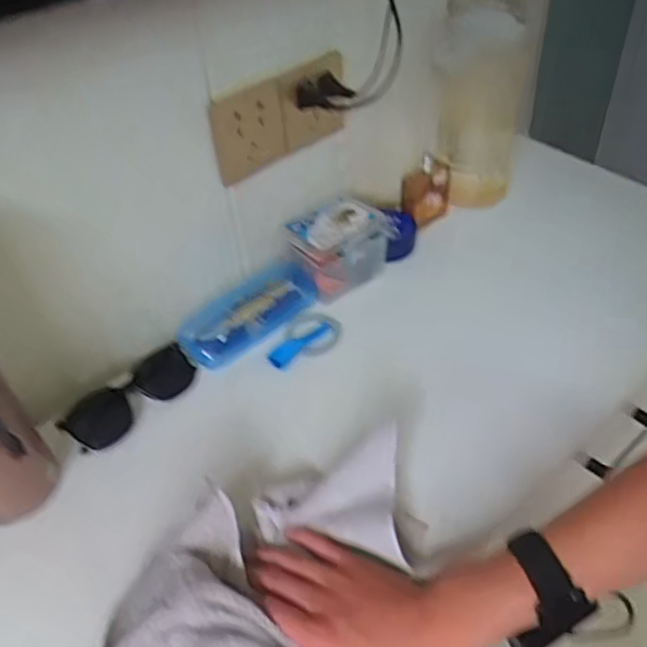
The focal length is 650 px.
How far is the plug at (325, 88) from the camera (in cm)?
67.6
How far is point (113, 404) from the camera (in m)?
0.637
